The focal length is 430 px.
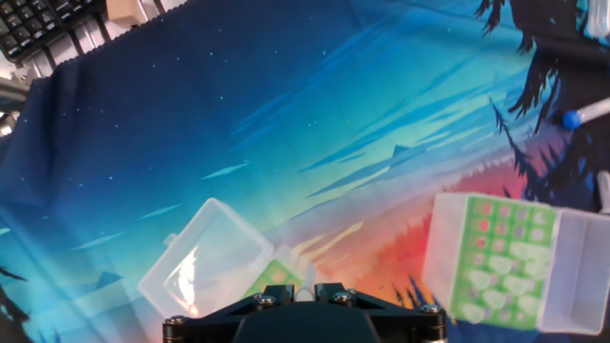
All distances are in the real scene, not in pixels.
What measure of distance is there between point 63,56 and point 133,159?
0.17 metres

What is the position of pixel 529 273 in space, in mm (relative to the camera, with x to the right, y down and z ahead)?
(217, 95, 426)

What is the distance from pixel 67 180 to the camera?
1.873 feet

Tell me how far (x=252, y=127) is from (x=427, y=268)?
0.29 metres

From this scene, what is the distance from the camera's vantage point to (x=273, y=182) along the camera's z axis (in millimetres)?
571

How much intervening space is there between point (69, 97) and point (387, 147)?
42.6cm

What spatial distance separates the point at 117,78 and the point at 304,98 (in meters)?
0.25

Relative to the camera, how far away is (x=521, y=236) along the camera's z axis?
0.43 m

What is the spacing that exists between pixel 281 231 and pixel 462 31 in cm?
35.3

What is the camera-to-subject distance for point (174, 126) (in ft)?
1.88

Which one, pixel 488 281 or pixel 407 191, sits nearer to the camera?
pixel 488 281

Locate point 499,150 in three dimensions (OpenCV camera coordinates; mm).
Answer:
(251, -36, 567)

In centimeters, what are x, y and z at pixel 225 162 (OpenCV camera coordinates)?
(-11.1, -2.0, 57.1)

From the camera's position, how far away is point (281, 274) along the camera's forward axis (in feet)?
1.44

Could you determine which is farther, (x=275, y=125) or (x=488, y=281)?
(x=275, y=125)

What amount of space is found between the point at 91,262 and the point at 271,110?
310 mm

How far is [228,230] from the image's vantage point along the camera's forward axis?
57.1 cm

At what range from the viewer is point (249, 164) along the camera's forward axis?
1.873 ft

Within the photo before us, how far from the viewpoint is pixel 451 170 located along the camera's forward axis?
568 millimetres

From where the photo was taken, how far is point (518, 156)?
56.7cm
